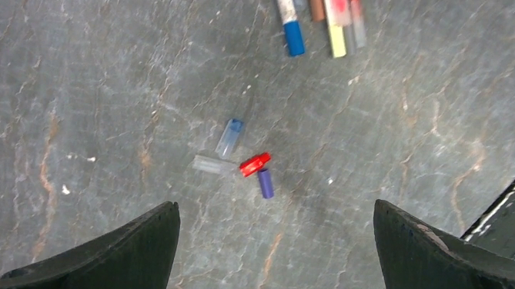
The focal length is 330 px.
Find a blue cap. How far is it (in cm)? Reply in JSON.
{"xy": [291, 28], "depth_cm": 31.8}
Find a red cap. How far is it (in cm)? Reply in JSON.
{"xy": [259, 160], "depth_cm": 34.7}
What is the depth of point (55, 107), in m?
0.342
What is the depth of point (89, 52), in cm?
33.2
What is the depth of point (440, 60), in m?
0.339
